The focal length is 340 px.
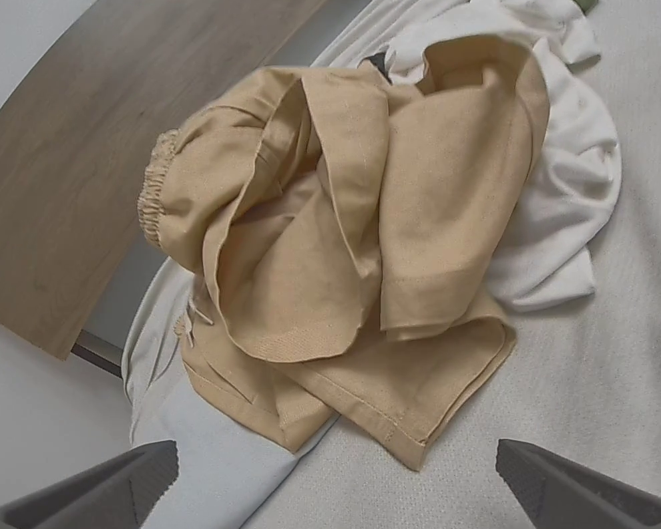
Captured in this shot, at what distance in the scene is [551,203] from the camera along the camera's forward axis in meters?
0.13

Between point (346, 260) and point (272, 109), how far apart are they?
0.530 ft

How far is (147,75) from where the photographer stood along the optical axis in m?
0.61

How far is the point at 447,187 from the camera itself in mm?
139

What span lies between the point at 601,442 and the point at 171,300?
552 millimetres

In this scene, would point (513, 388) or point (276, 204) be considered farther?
point (276, 204)

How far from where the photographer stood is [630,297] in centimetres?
10.6

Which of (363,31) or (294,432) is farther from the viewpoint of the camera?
(363,31)

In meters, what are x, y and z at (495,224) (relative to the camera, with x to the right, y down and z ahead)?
(0.065, -0.016, 0.127)

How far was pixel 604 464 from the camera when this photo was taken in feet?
0.28

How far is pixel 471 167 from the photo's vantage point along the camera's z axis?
0.14 meters

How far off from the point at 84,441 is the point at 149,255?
1.699 ft

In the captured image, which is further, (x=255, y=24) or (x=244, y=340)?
(x=255, y=24)

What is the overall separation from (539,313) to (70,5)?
99.7cm

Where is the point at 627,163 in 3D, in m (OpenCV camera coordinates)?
(0.140, -0.048, 0.128)

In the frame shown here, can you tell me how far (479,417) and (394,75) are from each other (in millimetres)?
242

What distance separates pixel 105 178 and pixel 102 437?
25.06 inches

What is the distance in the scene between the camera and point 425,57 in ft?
0.58

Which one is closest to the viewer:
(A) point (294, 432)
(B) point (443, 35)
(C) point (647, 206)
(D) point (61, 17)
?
(C) point (647, 206)

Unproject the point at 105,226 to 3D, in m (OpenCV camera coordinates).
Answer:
(-0.446, -0.078, 0.612)

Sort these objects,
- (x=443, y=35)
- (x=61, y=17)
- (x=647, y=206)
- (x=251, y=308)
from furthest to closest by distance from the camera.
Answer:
1. (x=61, y=17)
2. (x=443, y=35)
3. (x=251, y=308)
4. (x=647, y=206)

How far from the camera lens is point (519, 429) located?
11.4 cm

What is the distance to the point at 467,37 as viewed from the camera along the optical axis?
155 mm
